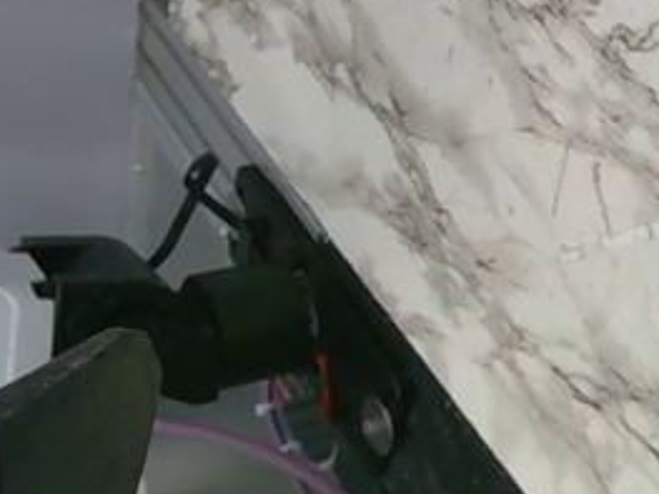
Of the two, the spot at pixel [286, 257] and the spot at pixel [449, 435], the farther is the spot at pixel [286, 257].
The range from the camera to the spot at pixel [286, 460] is 67.3 centimeters.
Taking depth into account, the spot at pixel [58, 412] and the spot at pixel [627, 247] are 27.9 centimeters apart.
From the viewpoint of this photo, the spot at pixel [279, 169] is 62.6 centimeters away.
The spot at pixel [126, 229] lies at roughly 89.0 centimeters from the camera.
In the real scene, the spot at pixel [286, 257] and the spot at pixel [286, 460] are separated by 14.1 centimeters, point to point.
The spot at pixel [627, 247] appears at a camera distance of 36.9 centimeters.
